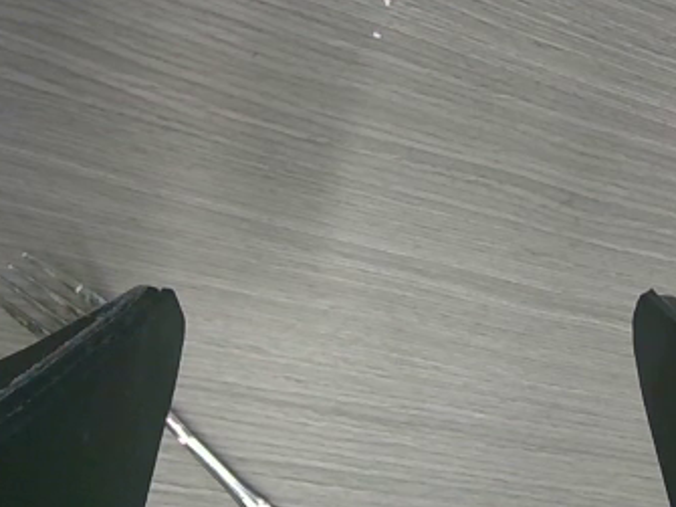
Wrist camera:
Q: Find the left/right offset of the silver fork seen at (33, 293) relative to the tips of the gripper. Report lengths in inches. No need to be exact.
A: Left by 6 in.
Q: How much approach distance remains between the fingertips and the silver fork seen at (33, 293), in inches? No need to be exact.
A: 3 in.
